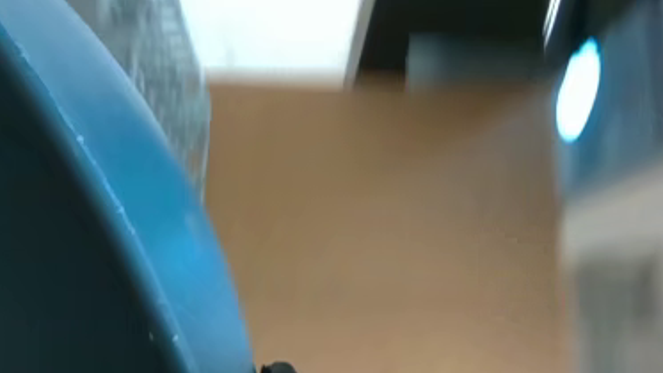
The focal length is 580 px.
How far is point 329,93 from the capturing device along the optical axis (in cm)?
120.2

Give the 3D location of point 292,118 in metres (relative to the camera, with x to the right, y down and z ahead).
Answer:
(-0.083, -0.140, 1.182)

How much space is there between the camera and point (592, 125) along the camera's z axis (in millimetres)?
2482

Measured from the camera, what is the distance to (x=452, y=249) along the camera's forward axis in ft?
3.664

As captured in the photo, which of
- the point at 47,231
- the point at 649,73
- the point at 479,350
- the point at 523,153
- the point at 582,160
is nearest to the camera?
the point at 47,231

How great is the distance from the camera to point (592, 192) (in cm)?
252.3

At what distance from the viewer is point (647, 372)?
2.290 meters

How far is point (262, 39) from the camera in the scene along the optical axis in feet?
3.537

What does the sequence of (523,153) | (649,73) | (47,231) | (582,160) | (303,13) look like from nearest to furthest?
(47,231)
(303,13)
(523,153)
(649,73)
(582,160)

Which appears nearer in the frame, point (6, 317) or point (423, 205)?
point (6, 317)

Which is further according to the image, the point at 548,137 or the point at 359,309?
the point at 548,137

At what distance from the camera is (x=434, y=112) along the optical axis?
1198 mm

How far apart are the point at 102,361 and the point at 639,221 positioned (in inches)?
97.23

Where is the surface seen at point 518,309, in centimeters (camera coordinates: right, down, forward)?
(32.7, 22.1, 109.2)

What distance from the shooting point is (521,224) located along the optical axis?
1.138 m

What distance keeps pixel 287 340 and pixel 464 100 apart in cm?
59.0

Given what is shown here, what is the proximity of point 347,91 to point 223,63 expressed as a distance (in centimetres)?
26.4

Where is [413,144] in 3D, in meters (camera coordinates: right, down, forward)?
(0.155, -0.082, 1.176)

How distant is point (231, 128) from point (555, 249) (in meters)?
0.653

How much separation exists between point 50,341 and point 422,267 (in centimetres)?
102.8

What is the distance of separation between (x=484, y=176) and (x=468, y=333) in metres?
0.297

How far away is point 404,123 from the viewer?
1188mm
